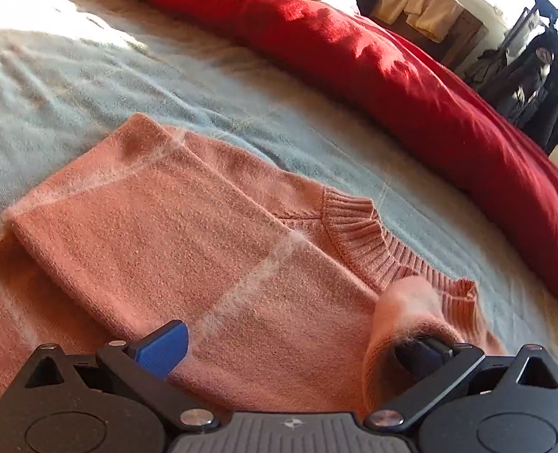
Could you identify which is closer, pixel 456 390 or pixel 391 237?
pixel 456 390

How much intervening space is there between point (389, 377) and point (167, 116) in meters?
0.283

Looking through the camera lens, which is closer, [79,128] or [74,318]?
[74,318]

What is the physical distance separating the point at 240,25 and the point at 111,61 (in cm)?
20.6

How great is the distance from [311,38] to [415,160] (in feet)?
0.778

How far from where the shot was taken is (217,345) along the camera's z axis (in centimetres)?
15.6

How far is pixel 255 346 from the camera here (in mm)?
165

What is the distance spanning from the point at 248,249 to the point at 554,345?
1.640 feet

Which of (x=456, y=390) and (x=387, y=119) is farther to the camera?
(x=387, y=119)

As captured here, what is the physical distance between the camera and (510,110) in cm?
94.5

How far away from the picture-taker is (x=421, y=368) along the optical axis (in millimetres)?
99

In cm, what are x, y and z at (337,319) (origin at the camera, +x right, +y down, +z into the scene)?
(3.7, 6.0, 19.8)

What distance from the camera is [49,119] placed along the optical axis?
0.743ft

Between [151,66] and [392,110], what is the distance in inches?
12.79

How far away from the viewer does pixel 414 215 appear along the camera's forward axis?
1.129 ft

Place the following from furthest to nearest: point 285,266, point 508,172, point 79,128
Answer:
point 508,172, point 79,128, point 285,266

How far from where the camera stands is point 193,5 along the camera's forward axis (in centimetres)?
42.5

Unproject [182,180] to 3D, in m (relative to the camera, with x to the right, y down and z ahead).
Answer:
(-0.069, -0.034, 0.221)

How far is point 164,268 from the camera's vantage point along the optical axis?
171 millimetres

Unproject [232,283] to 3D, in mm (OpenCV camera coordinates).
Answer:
(-28, 33, 185)

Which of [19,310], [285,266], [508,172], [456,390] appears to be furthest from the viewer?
[508,172]

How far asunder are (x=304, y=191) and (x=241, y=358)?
0.157m

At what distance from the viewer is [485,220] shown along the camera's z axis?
437mm
